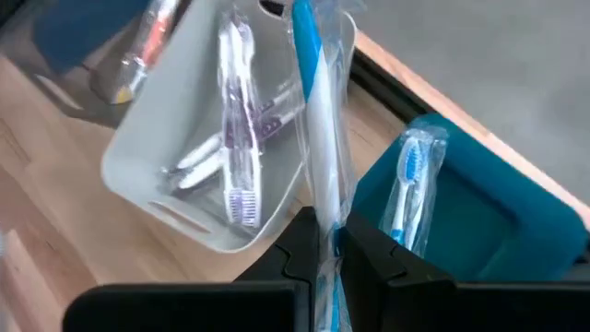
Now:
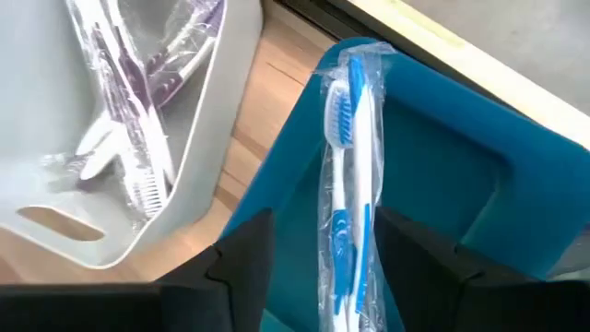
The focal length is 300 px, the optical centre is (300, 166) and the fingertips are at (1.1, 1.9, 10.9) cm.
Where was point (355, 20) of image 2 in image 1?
[417, 105]
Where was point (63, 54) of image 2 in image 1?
[191, 95]
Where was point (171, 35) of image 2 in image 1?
[279, 92]
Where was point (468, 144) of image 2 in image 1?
[490, 203]
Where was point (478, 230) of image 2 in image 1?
[494, 267]
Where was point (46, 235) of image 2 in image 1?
[177, 223]
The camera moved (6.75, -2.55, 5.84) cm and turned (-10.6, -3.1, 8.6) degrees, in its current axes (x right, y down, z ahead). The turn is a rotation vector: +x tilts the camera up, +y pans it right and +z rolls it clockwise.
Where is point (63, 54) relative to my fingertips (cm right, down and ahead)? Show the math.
Match in image 1: (191, 95)
Lens distortion: small
Corrected for the turn = (191, 95) rotated by (10.6, 3.1, -8.6) degrees = (189, 52)
Parallax in x = 189 - 63 = 126 px
Pixels from centre = 189 - 300 = -111 px
Depth = (focal length * move right - pixels from centre * move ahead) / parallax = (300 * 6.75 - (-111) * 5.84) / 126 = (2025 - (-648.24)) / 126 = 2673.24 / 126 = 21.2 cm
Right of the camera: about -17.1 cm
Down from the camera: about -8.0 cm
From the fingertips = (right, down, depth) - fingertips = (-17.1, -8.0, 21.2) - (1.1, 1.9, 10.9) = (-18.2, -9.9, 10.3) cm
Is that point where the fingertips would close? no
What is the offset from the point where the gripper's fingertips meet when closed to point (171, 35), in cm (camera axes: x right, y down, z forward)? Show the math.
Match in image 1: (279, 92)
Lens distortion: small
Corrected for the turn = (279, 92) rotated by (10.6, 3.1, -8.6) degrees = (279, 33)
Parallax in x = 279 - 171 = 108 px
Pixels from centre = 279 - 300 = -21 px
Depth = (focal length * move right - pixels from centre * move ahead) / parallax = (300 * 6.75 - (-21) * 5.84) / 108 = (2025 - (-122.64)) / 108 = 2147.64 / 108 = 19.9 cm
Right of the camera = (x - centre x) * depth / focal length = (171 - 300) * 19.9 / 300 = -8.6 cm
Down from the camera = (y - centre y) * depth / focal length = (35 - 166) * 19.9 / 300 = -8.7 cm
From the fingertips = (right, down, depth) - fingertips = (-8.6, -8.7, 19.9) - (1.1, 1.9, 10.9) = (-9.7, -10.6, 9.0) cm
Is that point where the fingertips would close? no
